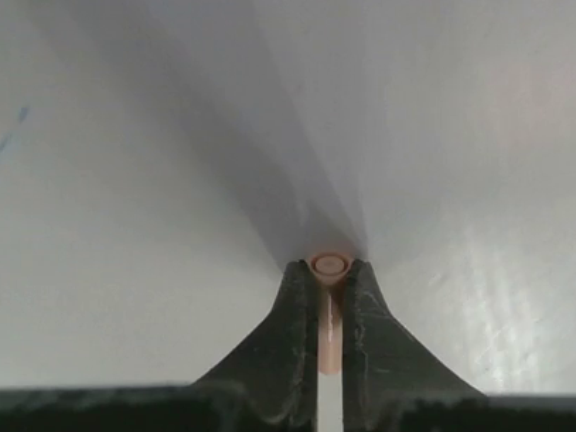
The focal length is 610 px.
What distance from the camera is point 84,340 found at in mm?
175

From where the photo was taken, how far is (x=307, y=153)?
13.1cm

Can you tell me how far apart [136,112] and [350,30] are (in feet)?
0.159

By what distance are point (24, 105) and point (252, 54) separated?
51 millimetres

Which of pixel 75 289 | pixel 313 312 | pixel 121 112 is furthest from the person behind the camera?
pixel 75 289

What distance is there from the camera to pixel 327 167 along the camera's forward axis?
0.133m

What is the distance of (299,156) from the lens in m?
0.132

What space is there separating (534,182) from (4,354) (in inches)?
6.00

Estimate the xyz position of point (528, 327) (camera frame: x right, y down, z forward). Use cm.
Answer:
(6.3, 2.9, 15.4)

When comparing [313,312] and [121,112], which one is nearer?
[313,312]

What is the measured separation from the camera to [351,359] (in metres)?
0.090

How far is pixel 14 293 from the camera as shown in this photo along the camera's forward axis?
0.167 metres

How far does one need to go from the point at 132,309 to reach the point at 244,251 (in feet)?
0.125

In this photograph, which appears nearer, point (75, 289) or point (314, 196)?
point (314, 196)

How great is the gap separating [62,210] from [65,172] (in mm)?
11

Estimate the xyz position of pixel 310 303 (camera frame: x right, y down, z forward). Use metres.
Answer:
(0.004, 0.016, 0.114)

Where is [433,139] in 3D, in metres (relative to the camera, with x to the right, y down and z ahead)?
(0.031, -0.016, 0.125)

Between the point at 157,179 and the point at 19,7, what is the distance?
44 millimetres

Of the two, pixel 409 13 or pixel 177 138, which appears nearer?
pixel 409 13

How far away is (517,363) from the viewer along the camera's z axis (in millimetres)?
162

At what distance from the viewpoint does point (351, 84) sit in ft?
0.396

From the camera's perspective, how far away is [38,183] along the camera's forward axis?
145 millimetres

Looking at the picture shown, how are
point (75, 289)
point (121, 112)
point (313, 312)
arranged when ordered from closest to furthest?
1. point (313, 312)
2. point (121, 112)
3. point (75, 289)
